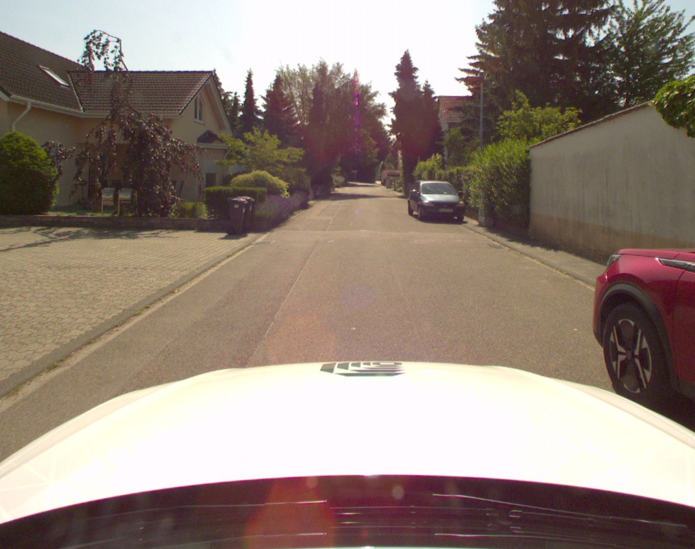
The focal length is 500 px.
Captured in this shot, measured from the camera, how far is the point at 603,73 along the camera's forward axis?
29649mm

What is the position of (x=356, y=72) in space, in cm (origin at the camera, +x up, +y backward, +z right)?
(1721, -4111, 76)

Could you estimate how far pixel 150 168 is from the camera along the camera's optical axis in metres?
14.3

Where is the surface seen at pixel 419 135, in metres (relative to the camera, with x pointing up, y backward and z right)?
(11.67, -41.37, 6.18)

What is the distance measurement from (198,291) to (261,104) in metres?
31.8

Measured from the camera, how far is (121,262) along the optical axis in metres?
9.07

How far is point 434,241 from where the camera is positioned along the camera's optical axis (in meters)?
11.9

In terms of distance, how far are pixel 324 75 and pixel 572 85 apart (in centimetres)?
1954

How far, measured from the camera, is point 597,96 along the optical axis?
87.9 ft

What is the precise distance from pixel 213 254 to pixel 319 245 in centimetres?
232

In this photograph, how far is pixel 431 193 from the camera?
1779 cm

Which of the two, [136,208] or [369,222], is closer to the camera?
[136,208]

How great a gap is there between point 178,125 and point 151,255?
13.3m

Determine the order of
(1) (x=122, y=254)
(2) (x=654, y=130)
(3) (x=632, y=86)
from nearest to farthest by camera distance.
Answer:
(2) (x=654, y=130), (1) (x=122, y=254), (3) (x=632, y=86)

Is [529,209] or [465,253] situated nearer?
[465,253]

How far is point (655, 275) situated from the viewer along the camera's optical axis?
3200 mm

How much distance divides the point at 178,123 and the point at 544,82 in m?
20.6

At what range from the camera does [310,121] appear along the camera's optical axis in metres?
38.5

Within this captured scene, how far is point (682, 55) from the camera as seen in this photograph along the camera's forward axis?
88.7 ft

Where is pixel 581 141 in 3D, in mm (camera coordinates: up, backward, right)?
(2508, -9324, 4552)

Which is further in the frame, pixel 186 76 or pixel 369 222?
pixel 186 76

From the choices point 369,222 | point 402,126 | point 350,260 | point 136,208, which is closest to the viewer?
point 350,260

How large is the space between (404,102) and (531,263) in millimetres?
36417
